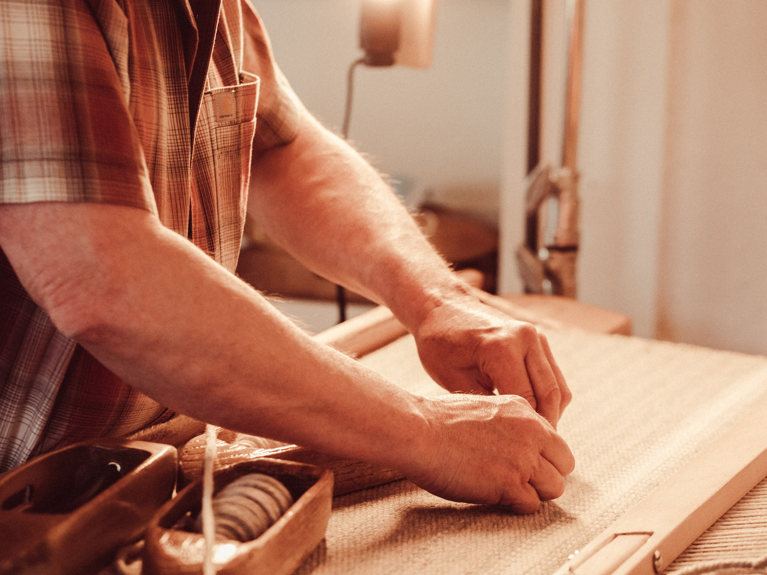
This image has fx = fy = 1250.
The shirt pocket: how long in millimeters? No need to be exact.

135 millimeters

Work out how far the shirt pocket is from the camera's viewpoint. Report lengths in millimeters. No need to be exact.

896 millimeters

